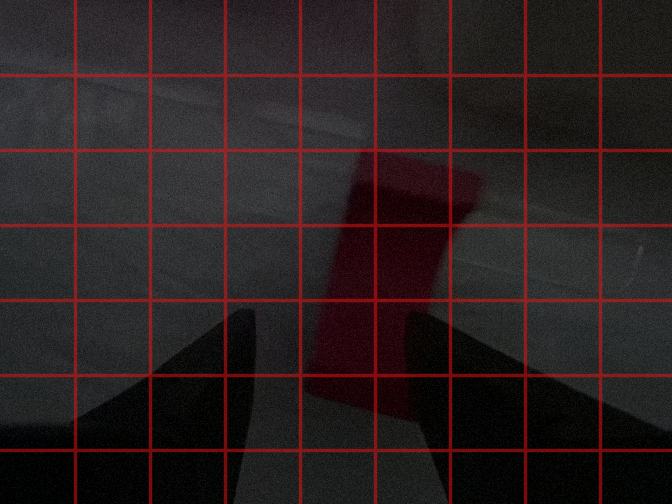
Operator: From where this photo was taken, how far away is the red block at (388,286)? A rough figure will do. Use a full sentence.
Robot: From the lens, the red block at (388,286) is about 12 cm away.
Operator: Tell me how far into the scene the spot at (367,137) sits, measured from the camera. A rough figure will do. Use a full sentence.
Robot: The spot at (367,137) has a depth from the camera of 14 cm.
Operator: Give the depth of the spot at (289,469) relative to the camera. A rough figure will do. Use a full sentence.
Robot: The depth of the spot at (289,469) is 14 cm.
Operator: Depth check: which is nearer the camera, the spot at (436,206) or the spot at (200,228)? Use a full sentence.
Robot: Looking at the spot at (436,206) and the spot at (200,228), what sits nearer the lens is the spot at (436,206).
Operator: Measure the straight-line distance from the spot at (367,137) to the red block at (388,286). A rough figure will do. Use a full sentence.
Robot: The direct distance between the spot at (367,137) and the red block at (388,286) works out to 5 cm.
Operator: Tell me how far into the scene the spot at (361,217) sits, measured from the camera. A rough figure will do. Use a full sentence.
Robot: Looking through the camera, the spot at (361,217) is about 12 cm away.
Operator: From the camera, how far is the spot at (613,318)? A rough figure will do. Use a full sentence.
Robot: Looking through the camera, the spot at (613,318) is about 14 cm away.
